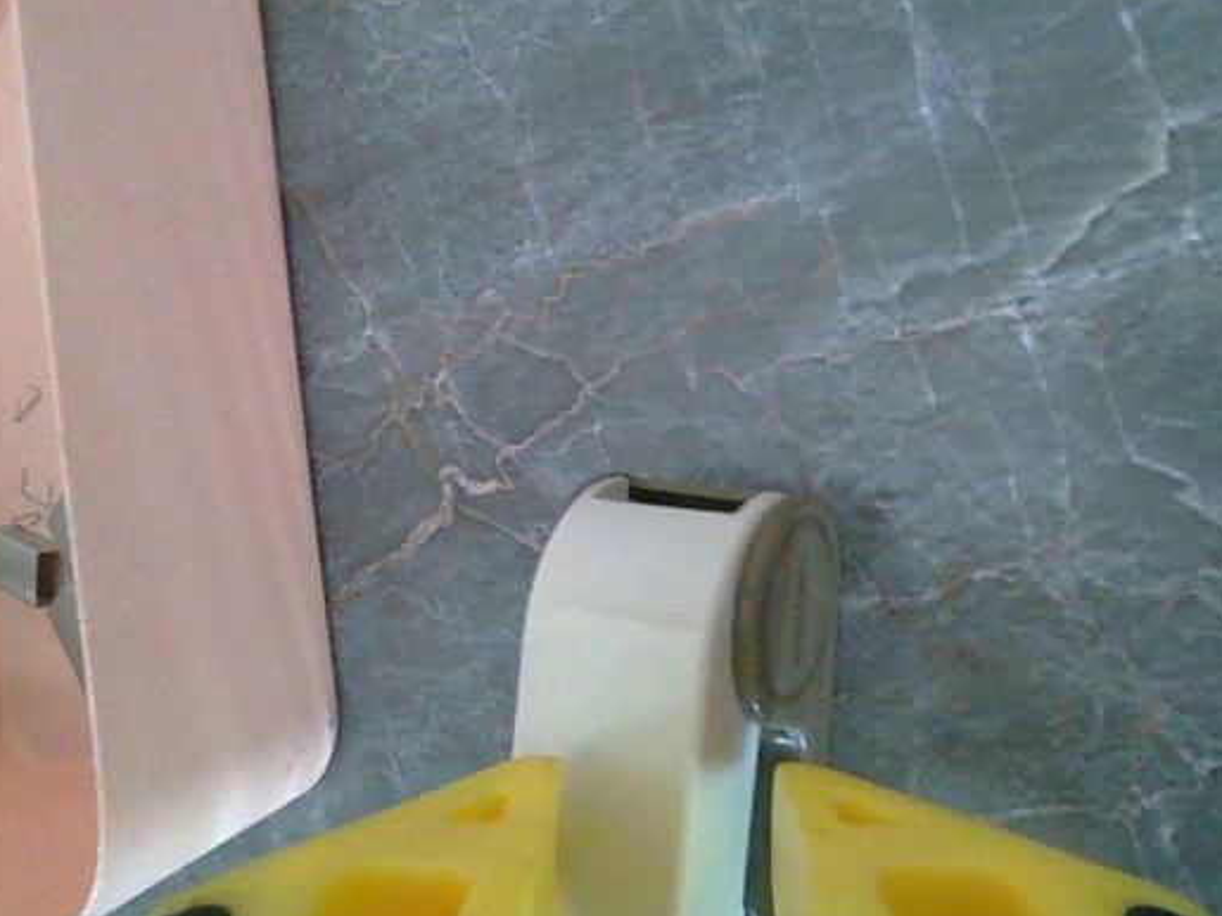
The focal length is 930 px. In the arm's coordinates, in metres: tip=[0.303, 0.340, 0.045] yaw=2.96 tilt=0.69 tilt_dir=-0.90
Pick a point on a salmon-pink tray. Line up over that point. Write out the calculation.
Salmon-pink tray: pixel (169, 373)
Going straight down, the gripper lands at: (680, 808)
Error right in the image ≈ -0.084 m
Error up in the image ≈ 0.047 m
Image right, in the arm's axes = (cos(yaw), sin(yaw)) = (cos(2.96), sin(2.96)) = (-0.984, 0.181)
Image up, in the arm's axes = (-sin(yaw), cos(yaw)) = (-0.181, -0.984)
Move = error right × image right + error up × image up = -0.084 × (-0.984, 0.181) + 0.047 × (-0.181, -0.984) = (0.074, -0.061) m
New position = tip + move = (0.303, 0.340) + (0.074, -0.061) = (0.377, 0.279) m
Length of the move = √(0.074² + (-0.061)²) = 0.096 m
Lined up already (within 0.02 m)? 0.096 ≥ 0.02, so no
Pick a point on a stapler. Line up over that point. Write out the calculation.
Stapler: pixel (656, 682)
Going straight down, the gripper lands at: (680, 808)
Error right in the image ≈ 0.001 m
Error up in the image ≈ 0.013 m
Image right, in the arm's axes = (cos(yaw), sin(yaw)) = (cos(2.96), sin(2.96)) = (-0.984, 0.181)
Image up, in the arm's axes = (-sin(yaw), cos(yaw)) = (-0.181, -0.984)
Move = error right × image right + error up × image up = 0.001 × (-0.984, 0.181) + 0.013 × (-0.181, -0.984) = (-0.003, -0.013) m
New position = tip + move = (0.303, 0.340) + (-0.003, -0.013) = (0.300, 0.327) m
Length of the move = √((-0.003)² + (-0.013)²) = 0.013 m
Lined up already (within 0.02 m)? 0.013 < 0.02, so yes
